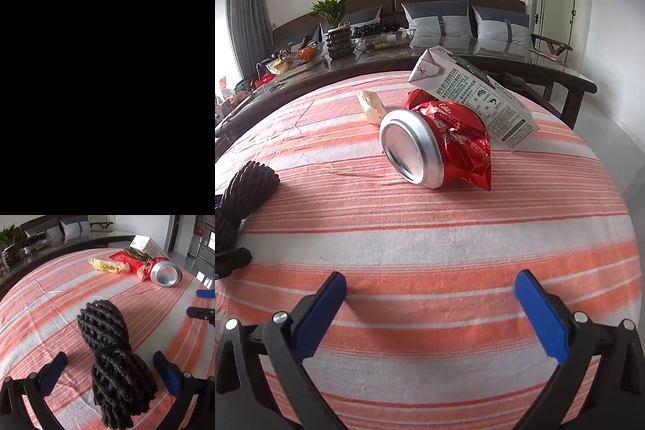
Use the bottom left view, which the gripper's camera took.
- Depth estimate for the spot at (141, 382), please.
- approx. 6.5 centimetres
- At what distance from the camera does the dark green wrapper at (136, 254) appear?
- approx. 22.9 centimetres
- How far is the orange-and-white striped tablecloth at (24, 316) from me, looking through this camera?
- approx. 15.2 centimetres
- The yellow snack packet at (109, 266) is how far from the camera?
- approx. 20.6 centimetres
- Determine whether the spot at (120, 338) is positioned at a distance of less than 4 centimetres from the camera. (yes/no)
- no
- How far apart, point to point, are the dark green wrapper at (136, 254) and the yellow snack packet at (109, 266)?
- approx. 9.5 centimetres
